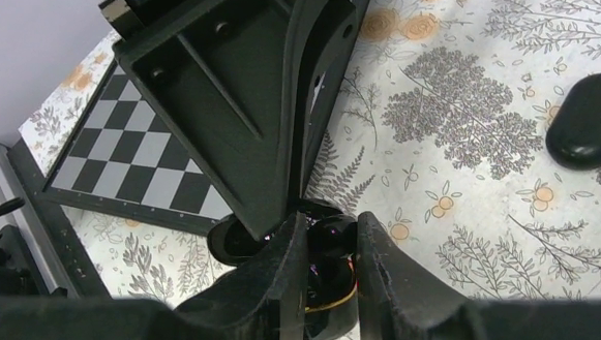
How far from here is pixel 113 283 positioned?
0.41 metres

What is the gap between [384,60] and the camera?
0.38 meters

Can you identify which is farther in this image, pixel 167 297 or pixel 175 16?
pixel 167 297

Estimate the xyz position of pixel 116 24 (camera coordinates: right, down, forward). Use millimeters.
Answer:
(-64, -51, 161)

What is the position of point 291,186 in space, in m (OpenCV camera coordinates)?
(-0.003, 0.006, 0.169)

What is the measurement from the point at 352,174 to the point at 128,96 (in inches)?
11.13

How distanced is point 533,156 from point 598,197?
0.150 ft

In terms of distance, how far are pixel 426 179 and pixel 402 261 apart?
22.3cm

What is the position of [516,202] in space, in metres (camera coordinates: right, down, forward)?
(0.137, 0.020, 0.273)

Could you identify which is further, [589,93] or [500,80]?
[500,80]

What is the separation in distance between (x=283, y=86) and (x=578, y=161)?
19.2 centimetres

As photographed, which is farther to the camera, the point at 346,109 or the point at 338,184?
the point at 346,109

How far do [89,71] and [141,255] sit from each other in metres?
0.31

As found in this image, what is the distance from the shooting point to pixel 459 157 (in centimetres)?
30.5

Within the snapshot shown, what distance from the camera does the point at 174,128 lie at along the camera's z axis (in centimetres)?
16.8

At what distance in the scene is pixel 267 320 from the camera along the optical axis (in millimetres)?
67

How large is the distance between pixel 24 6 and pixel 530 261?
655 mm

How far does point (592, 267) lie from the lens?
238mm

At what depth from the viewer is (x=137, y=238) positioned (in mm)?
419

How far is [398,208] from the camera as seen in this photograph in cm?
31.0

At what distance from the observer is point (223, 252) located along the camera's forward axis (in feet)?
0.55

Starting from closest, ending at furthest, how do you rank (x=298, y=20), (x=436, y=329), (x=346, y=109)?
(x=436, y=329), (x=298, y=20), (x=346, y=109)

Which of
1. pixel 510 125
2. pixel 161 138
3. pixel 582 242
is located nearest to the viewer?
pixel 582 242
